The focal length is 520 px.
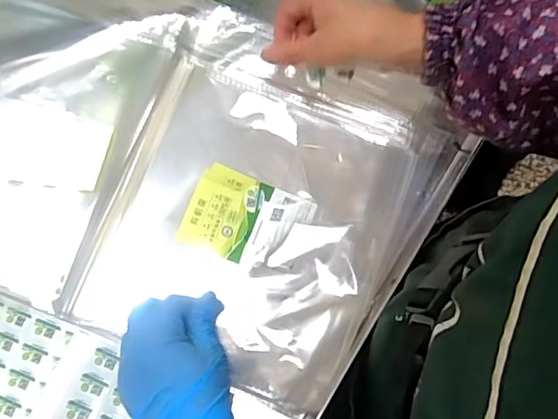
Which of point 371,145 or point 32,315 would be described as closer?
point 32,315

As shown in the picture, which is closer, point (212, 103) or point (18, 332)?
point (18, 332)

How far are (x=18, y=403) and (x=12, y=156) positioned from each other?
7.97 inches

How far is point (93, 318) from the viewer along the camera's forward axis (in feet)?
1.337

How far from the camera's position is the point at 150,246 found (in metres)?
0.435

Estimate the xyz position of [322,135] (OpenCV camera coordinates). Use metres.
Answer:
(0.039, -0.069, 0.487)

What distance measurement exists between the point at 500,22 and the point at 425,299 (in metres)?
0.198

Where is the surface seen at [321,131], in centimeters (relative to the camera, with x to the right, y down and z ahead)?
(3.8, -7.3, 48.8)

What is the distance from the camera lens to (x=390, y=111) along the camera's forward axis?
19.75 inches

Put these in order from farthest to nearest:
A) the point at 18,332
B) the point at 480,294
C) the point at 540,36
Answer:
the point at 18,332 > the point at 540,36 > the point at 480,294

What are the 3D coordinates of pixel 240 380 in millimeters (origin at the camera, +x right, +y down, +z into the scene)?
(-31, 133, 404)

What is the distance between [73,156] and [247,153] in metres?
0.150

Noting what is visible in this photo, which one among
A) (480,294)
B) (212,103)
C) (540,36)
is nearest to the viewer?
(480,294)

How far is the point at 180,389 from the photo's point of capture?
0.334 meters

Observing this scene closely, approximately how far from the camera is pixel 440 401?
240mm

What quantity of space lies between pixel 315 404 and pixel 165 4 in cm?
37.8

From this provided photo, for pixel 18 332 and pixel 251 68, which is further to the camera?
pixel 251 68

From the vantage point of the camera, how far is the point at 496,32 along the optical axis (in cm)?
36.7

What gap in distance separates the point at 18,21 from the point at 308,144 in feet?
0.885

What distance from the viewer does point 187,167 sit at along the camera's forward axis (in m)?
0.455

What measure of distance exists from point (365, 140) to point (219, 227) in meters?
0.162

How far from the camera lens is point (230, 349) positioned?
0.410 m

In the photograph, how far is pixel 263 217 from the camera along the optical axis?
1.469ft
